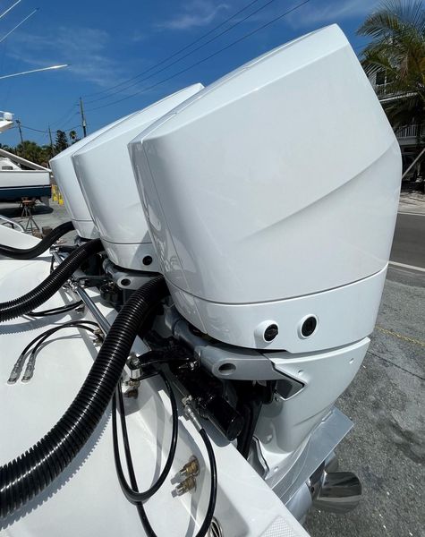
Distance of the black rubber hose at (170, 458) from the lens? A rough figure will do. Tell me briefly.
=> 116 centimetres or so.
